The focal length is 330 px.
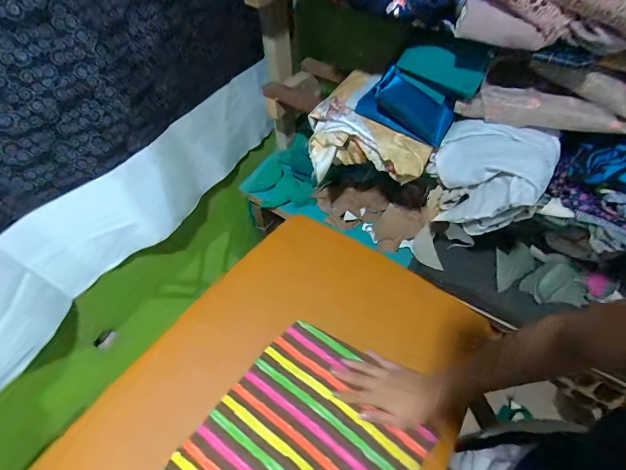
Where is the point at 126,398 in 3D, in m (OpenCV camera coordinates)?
(-0.380, 0.335, 0.676)

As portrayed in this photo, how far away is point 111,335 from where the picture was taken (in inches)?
35.50

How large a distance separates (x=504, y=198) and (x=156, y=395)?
0.776 m

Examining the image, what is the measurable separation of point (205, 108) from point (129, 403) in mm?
722

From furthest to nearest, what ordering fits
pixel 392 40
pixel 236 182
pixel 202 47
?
pixel 236 182 > pixel 202 47 > pixel 392 40

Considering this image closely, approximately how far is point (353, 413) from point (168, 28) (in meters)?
0.743

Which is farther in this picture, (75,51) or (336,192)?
(336,192)

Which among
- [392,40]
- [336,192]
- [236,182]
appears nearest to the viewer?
[392,40]

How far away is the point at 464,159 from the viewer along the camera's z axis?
1.831ft

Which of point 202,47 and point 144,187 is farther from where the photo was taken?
point 144,187

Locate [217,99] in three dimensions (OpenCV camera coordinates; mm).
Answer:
(-257, -364, 889)

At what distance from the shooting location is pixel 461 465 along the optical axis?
0.608 meters

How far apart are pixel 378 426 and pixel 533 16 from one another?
577 millimetres

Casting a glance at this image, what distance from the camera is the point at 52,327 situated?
2.173 feet

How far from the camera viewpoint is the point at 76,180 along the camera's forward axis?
1.937 feet

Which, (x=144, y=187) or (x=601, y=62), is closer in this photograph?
(x=601, y=62)

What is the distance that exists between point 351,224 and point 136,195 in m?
0.520

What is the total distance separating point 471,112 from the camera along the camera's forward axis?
1.823ft

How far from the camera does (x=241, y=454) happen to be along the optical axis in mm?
465

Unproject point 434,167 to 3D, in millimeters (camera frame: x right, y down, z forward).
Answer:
(221, -123, 603)

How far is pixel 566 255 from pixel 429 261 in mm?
331

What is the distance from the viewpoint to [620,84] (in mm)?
462

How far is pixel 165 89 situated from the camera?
0.668 metres
